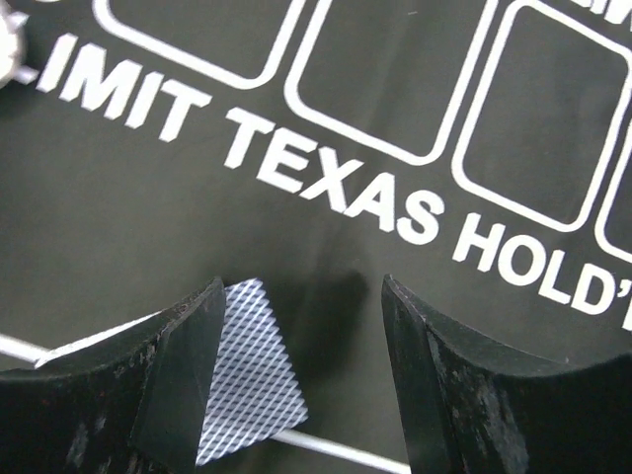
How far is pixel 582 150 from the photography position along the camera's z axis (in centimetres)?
18.1

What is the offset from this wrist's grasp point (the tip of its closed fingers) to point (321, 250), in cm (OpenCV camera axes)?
(0.7, -1.5, 1.2)

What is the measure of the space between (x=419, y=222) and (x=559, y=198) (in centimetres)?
7.1

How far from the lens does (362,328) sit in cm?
16.4

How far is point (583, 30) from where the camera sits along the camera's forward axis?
0.18 m

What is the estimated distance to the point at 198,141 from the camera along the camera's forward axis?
153mm

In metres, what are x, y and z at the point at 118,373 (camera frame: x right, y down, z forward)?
(-0.037, 0.025, 0.071)

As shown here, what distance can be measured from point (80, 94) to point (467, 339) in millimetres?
159

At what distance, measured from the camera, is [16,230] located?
143 mm

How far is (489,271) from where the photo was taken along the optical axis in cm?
17.4

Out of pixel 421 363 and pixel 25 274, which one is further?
pixel 25 274

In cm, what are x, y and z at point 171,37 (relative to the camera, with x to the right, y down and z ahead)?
(-5.8, -8.0, 15.2)

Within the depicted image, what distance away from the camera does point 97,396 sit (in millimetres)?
64

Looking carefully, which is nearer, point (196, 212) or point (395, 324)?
point (395, 324)

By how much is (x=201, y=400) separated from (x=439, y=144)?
0.14 meters

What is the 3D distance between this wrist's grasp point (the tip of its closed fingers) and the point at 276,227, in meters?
0.03

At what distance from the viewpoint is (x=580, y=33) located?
181mm

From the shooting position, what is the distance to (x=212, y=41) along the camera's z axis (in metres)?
0.15

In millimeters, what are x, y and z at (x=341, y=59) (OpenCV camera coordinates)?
(10, -76, 163)

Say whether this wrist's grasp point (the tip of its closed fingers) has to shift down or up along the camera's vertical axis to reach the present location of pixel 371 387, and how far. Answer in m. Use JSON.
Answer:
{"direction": "down", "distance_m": 0.044}

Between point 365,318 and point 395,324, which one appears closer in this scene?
point 395,324

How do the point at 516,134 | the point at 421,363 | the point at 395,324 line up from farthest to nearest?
the point at 516,134 > the point at 395,324 > the point at 421,363

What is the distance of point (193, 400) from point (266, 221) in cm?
7.2

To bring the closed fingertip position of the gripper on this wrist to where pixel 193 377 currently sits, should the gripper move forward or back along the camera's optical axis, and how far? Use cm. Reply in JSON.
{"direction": "back", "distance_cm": 3.7}

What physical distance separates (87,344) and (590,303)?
0.723 ft

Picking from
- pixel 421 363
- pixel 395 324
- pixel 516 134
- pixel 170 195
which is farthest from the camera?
pixel 516 134

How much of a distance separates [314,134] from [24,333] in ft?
0.44
